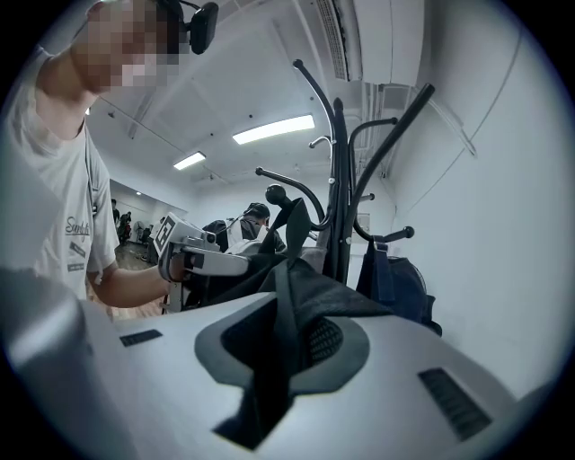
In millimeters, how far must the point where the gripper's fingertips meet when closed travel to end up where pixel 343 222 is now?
152

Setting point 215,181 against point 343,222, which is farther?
point 215,181

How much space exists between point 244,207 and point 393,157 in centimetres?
329.3

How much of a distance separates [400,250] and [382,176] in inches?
57.39

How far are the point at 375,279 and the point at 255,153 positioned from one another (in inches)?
121.65

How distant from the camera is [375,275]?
0.536 feet

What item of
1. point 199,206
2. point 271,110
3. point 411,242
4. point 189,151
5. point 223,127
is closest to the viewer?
point 411,242

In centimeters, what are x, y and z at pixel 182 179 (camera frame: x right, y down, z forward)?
(-314.4, -143.9, 333.8)

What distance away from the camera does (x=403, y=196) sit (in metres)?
1.69

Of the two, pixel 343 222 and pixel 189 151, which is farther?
pixel 189 151

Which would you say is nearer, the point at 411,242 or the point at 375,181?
the point at 411,242

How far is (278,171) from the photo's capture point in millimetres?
3052

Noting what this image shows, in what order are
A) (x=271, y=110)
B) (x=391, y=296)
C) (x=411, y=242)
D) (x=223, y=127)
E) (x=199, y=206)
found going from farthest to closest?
1. (x=199, y=206)
2. (x=223, y=127)
3. (x=271, y=110)
4. (x=411, y=242)
5. (x=391, y=296)

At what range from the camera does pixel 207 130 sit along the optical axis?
6.963ft

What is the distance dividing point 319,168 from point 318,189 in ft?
1.41

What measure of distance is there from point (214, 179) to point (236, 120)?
2.04m

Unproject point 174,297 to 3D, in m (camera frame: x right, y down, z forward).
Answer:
(-0.174, 0.108, 0.158)

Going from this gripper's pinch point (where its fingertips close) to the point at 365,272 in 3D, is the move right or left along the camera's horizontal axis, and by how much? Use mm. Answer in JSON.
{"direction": "right", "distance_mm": 127}

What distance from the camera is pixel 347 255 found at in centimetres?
19.3

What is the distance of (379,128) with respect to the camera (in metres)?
1.42

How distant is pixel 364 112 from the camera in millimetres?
1276

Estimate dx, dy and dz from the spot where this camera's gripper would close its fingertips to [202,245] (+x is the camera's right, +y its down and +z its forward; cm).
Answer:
(-13.9, -2.2, 10.2)

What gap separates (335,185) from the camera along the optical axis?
8.71 inches

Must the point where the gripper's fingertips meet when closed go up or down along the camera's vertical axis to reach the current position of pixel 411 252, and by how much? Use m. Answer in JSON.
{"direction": "down", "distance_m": 0.267}

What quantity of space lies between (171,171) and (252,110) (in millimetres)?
2987

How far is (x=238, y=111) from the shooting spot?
1.78 meters

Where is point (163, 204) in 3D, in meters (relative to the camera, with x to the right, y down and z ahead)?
(-3.556, -0.653, 3.029)
